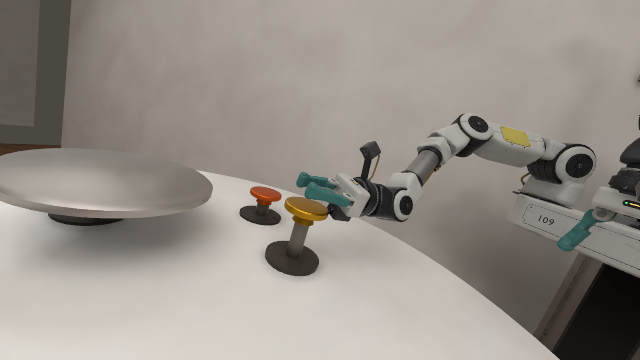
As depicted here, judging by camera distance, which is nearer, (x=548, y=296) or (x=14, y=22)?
(x=548, y=296)

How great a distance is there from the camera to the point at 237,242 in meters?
0.429

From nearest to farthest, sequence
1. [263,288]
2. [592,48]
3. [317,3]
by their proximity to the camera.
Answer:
[263,288] → [592,48] → [317,3]

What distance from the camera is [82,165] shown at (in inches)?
13.26

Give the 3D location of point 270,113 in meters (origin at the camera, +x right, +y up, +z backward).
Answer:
(-0.265, 0.356, -1.304)

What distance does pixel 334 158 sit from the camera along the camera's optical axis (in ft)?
3.930

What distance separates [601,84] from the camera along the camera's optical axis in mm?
832

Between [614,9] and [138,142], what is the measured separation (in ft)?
7.986

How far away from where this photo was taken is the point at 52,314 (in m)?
0.224

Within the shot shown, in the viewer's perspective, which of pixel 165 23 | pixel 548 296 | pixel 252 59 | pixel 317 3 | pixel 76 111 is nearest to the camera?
pixel 548 296

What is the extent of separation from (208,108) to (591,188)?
1.792 meters

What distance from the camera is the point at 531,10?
881 millimetres

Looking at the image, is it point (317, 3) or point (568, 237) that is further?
point (317, 3)

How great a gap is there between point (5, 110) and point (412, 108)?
4.400 meters

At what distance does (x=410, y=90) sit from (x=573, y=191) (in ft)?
2.151

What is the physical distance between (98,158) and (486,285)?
130.1 cm

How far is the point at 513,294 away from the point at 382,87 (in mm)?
1012

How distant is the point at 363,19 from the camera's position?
3.580 feet

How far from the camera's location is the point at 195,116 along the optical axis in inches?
58.83

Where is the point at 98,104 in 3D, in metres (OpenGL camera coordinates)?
(-1.660, 0.566, -1.824)

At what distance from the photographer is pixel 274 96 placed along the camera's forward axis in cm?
128.7

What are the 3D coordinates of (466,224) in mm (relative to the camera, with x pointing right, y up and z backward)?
(612, -186, -1017)

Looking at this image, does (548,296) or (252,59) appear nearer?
(548,296)
